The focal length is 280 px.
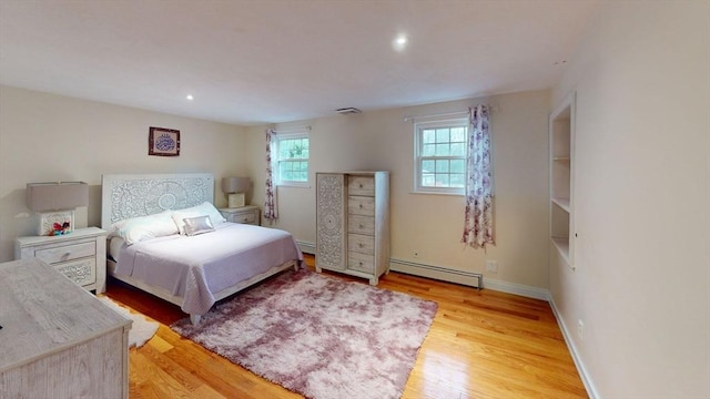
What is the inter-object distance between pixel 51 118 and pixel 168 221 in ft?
5.35

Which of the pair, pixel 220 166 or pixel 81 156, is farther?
pixel 220 166

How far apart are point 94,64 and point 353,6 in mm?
2288

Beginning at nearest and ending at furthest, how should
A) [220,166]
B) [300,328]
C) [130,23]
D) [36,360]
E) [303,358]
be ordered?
[36,360], [130,23], [303,358], [300,328], [220,166]

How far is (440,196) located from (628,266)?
7.77ft

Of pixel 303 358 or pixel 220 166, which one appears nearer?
pixel 303 358

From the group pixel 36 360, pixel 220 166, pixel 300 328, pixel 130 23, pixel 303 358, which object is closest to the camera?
pixel 36 360

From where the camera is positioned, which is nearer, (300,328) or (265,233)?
(300,328)

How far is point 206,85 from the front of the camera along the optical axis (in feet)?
9.50

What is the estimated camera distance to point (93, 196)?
358 centimetres

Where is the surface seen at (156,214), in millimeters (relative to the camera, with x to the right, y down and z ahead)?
(-2684, 203, 3842)

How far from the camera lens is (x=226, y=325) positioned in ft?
8.50

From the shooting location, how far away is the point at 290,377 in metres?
1.96

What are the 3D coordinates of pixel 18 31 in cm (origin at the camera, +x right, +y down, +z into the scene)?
(-215, -107, 181)

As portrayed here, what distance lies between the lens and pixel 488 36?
188 centimetres

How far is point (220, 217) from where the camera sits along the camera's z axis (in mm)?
4316

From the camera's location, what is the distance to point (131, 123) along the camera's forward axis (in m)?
3.84

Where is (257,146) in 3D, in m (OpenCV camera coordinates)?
(-1.82, -0.99, 5.32)

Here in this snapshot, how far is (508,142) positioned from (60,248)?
16.3 feet

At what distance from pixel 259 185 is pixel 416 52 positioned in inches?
160

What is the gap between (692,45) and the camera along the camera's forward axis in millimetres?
894

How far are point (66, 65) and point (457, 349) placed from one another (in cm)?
399

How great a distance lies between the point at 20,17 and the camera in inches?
65.0
